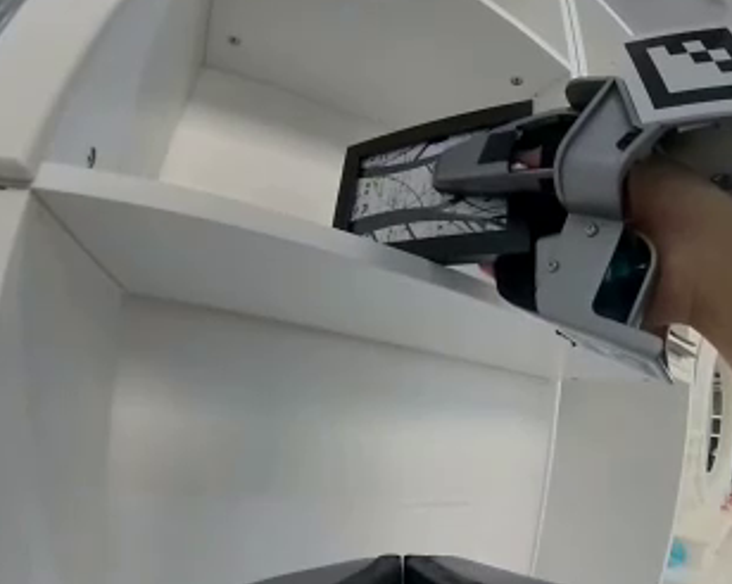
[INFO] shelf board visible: Yes
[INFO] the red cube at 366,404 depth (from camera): Not in this picture
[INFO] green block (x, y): No green block visible
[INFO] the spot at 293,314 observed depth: 37.8 centimetres
